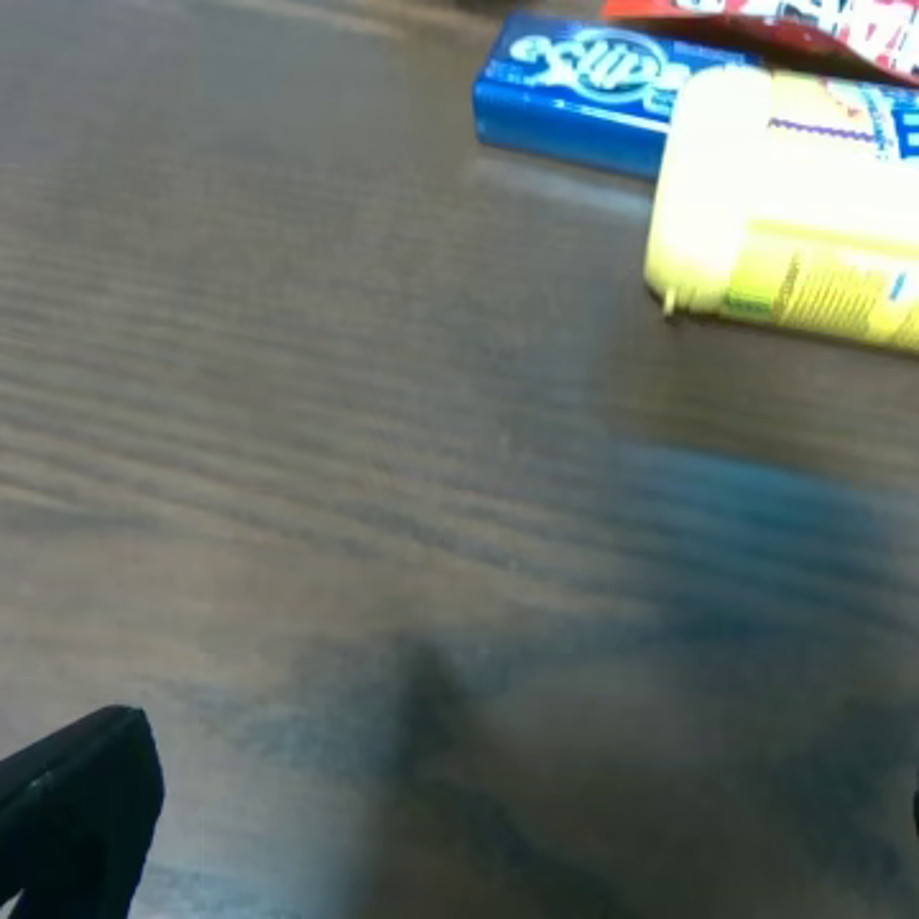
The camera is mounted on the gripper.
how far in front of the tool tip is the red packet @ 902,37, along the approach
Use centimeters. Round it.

21 cm

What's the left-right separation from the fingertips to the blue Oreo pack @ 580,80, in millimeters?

right 13 mm

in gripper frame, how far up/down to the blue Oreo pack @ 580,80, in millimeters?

up 66 mm

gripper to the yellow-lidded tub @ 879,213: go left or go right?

right

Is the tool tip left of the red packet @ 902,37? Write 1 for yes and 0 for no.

1

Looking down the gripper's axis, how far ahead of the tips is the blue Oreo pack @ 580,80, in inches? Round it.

7 in

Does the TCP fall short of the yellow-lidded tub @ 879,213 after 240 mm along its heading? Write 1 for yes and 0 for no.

0

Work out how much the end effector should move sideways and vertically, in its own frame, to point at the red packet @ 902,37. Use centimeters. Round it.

right 11 cm, up 8 cm

